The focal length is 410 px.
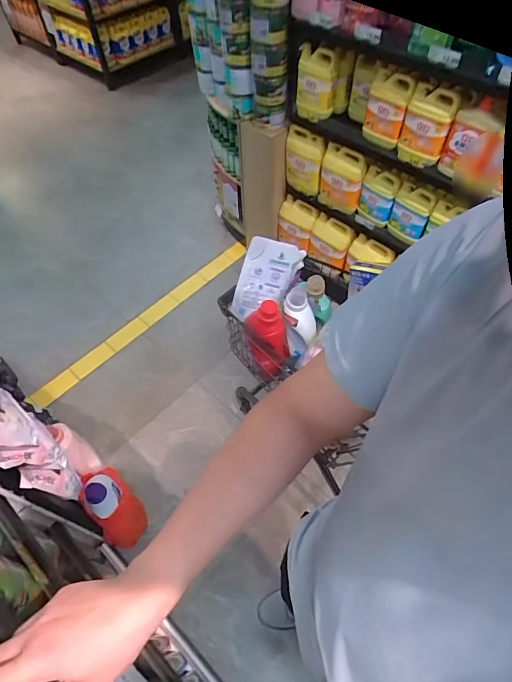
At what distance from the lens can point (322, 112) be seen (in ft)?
5.721

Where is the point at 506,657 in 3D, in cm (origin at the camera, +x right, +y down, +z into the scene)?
(15.5, 19.6, 25.1)

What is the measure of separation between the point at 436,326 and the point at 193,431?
4.890 ft

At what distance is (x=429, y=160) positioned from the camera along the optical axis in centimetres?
151.1

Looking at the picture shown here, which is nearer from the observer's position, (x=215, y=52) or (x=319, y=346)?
(x=319, y=346)

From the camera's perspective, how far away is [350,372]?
39.1 cm

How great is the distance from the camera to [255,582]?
4.647 feet

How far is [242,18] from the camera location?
1.957 meters

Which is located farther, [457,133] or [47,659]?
[457,133]

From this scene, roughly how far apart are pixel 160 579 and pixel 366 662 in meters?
0.197

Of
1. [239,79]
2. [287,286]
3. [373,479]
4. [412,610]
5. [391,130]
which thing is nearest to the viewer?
[412,610]

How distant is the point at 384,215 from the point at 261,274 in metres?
0.863

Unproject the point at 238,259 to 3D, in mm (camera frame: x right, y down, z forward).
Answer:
(-104, -485, 2399)

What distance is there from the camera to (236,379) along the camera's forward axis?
1863mm

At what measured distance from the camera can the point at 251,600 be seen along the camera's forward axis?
4.557 feet

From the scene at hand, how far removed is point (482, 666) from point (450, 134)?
156.3cm

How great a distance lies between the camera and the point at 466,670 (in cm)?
27.2

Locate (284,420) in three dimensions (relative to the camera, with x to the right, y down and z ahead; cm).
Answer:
(3.2, 8.9, 45.4)

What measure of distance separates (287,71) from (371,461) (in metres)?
1.929

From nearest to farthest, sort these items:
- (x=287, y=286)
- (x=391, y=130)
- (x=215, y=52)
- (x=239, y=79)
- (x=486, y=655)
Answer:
(x=486, y=655) < (x=287, y=286) < (x=391, y=130) < (x=239, y=79) < (x=215, y=52)

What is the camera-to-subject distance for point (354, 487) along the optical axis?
43.2 centimetres

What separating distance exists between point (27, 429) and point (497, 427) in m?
0.852
